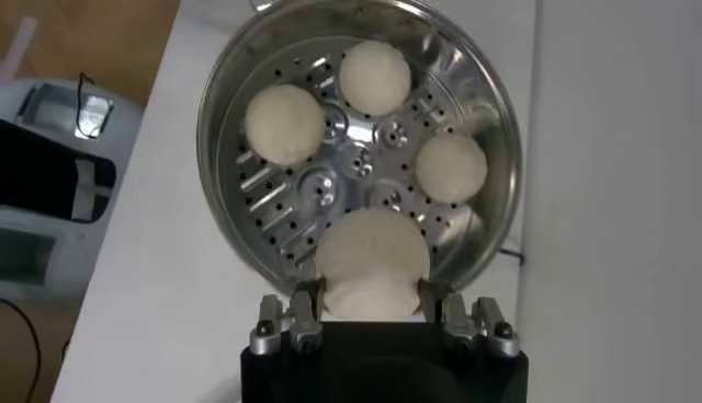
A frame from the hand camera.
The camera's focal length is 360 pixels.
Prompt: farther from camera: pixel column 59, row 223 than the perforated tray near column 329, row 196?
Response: Yep

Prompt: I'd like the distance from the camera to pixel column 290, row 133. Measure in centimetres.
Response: Approx. 33.4 centimetres

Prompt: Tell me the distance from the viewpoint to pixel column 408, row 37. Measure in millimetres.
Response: Approx. 382 millimetres

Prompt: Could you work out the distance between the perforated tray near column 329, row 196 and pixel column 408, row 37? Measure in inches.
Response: Approx. 7.5 inches

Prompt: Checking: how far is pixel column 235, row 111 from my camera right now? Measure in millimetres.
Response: Approx. 355 millimetres

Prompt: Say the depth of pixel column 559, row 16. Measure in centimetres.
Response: Approx. 63.8 centimetres

